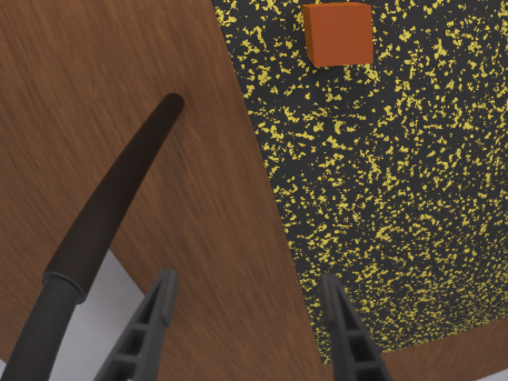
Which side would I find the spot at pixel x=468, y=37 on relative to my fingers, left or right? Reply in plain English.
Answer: Looks like right.
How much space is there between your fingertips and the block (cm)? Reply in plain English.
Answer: My estimate: 21.5 cm.
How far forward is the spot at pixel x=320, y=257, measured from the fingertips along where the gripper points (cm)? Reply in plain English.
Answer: 25.0 cm forward.
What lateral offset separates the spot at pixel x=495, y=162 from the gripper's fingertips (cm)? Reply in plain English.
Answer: From here, 31.2 cm right.
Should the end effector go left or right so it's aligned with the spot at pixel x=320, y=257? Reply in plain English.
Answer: Right, judging by the image.
